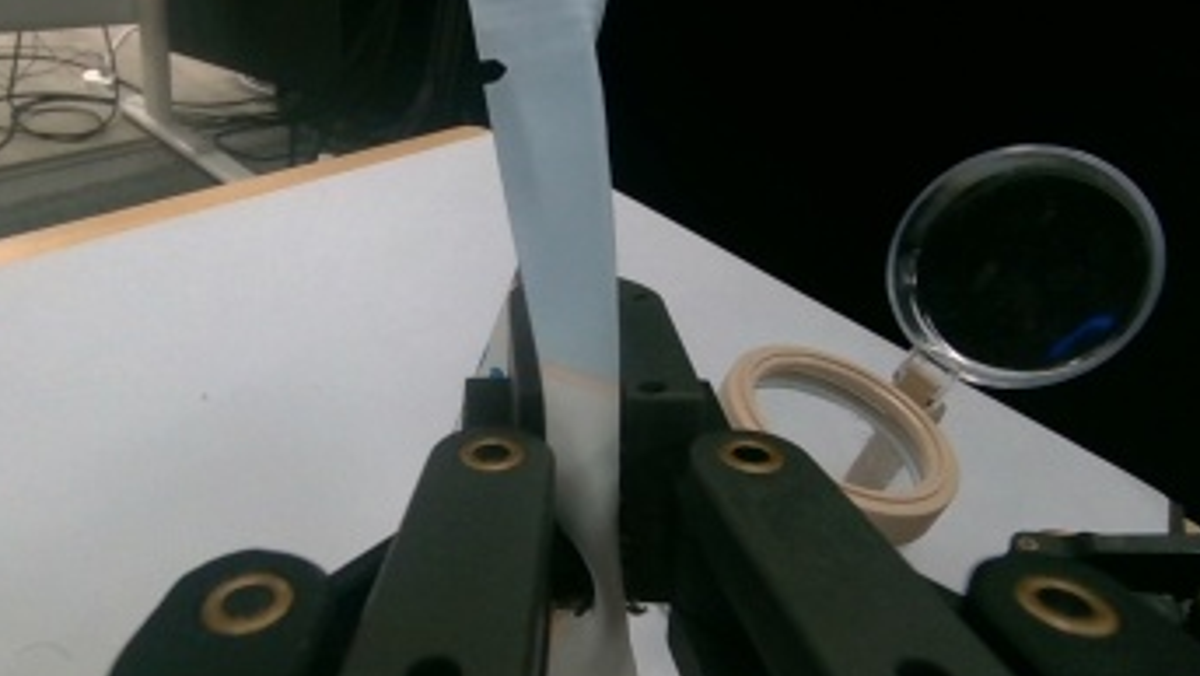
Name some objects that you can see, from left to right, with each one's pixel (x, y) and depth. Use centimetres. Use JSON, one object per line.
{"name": "beige tape roll", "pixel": [900, 516], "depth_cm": 22.6}
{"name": "round clear plastic container", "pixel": [1023, 264], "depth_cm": 26.2}

